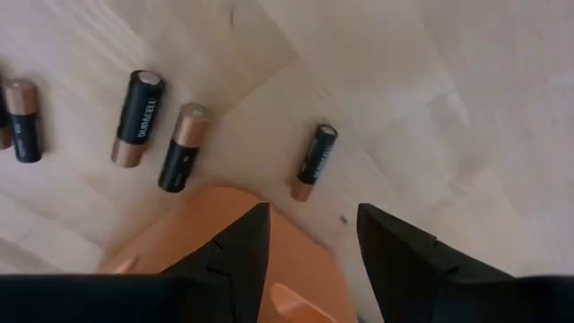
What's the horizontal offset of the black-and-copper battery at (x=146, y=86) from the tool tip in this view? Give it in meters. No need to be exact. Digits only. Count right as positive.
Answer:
-0.07
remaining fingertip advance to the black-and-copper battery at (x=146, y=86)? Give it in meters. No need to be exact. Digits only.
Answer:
0.03
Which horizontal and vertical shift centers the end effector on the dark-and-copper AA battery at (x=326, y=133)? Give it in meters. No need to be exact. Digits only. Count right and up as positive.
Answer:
(+0.01, +0.02)
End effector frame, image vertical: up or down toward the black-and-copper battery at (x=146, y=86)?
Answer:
up
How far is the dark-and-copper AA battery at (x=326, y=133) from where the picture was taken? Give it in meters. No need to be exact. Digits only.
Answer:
0.13
